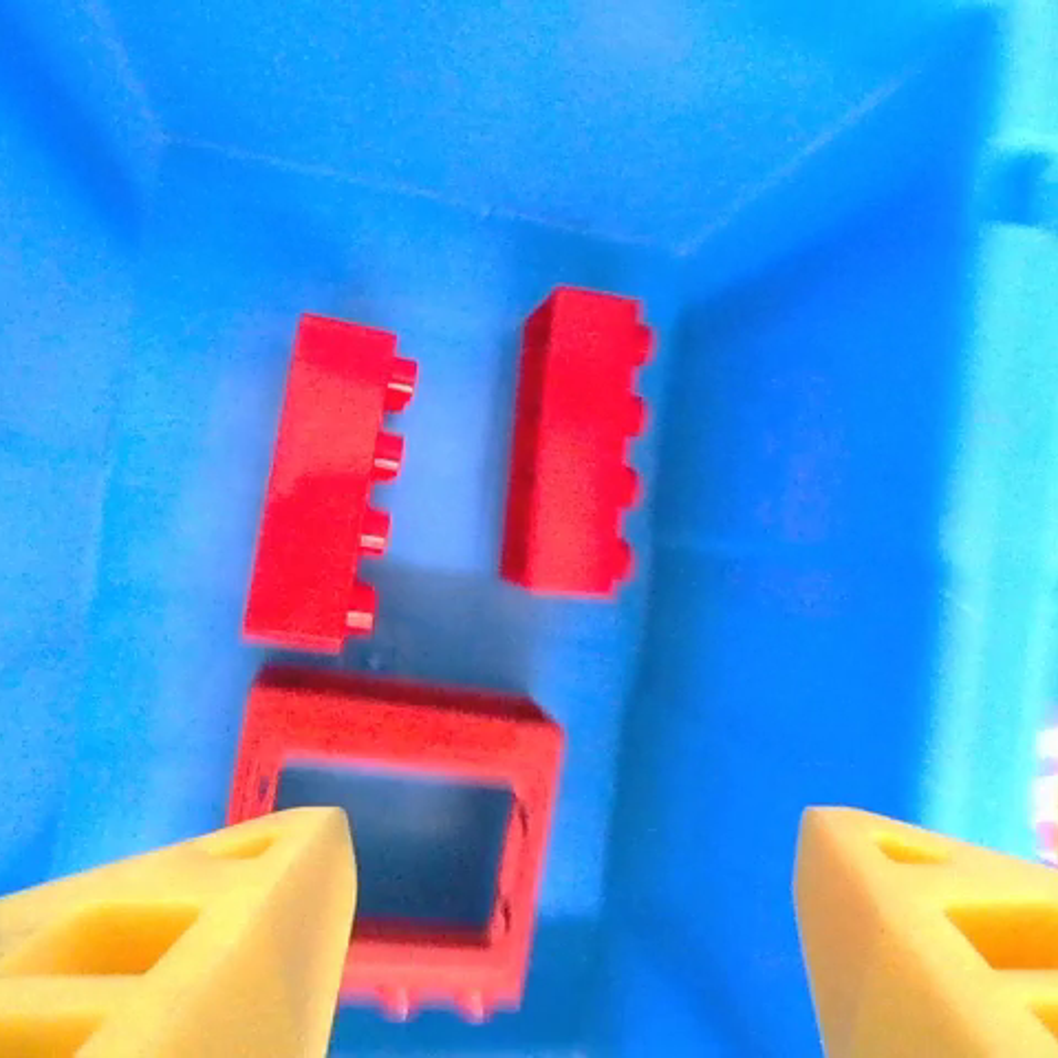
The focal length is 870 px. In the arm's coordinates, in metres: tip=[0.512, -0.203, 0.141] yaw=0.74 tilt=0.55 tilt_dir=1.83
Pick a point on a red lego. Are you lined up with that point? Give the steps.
Red lego: pixel (309, 600)
Spot straight below the gripper: (459, 717)
Gap right in the picture ≈ -0.029 m
Gap up in the picture ≈ 0.024 m
Picture right, in the arm's axes = (cos(yaw), sin(yaw)) = (cos(0.74), sin(0.74)) = (0.738, 0.674)
Picture up, in the arm's axes = (-sin(yaw), cos(yaw)) = (-0.674, 0.738)
Move = gap right × picture right + gap up × picture up = -0.029 × (0.738, 0.674) + 0.024 × (-0.674, 0.738) = (-0.038, -0.002) m
New position = tip + move = (0.512, -0.203) + (-0.038, -0.002) = (0.474, -0.205) m
Length of the move = √((-0.038)² + (-0.002)²) = 0.038 m
Lined up (within 0.02 m)? 0.038 ≥ 0.02, so no
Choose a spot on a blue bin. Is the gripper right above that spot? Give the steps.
Blue bin: pixel (935, 241)
Spot straight below the gripper: (459, 717)
Gap right in the picture ≈ 0.061 m
Gap up in the picture ≈ 0.079 m
Picture right, in the arm's axes = (cos(yaw), sin(yaw)) = (cos(0.74), sin(0.74)) = (0.738, 0.674)
Picture up, in the arm's axes = (-sin(yaw), cos(yaw)) = (-0.674, 0.738)
Move = gap right × picture right + gap up × picture up = 0.061 × (0.738, 0.674) + 0.079 × (-0.674, 0.738) = (-0.008, 0.099) m
New position = tip + move = (0.512, -0.203) + (-0.008, 0.099) = (0.504, -0.104) m
Length of the move = √((-0.008)² + 0.099²) = 0.099 m
Lined up (within 0.02 m)? 0.099 ≥ 0.02, so no
